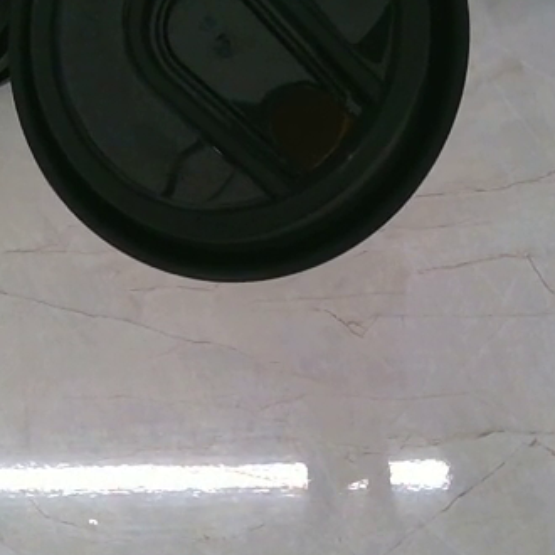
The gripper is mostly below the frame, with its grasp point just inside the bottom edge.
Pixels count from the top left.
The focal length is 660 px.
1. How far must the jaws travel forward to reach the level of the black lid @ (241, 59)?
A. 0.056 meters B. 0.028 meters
A.
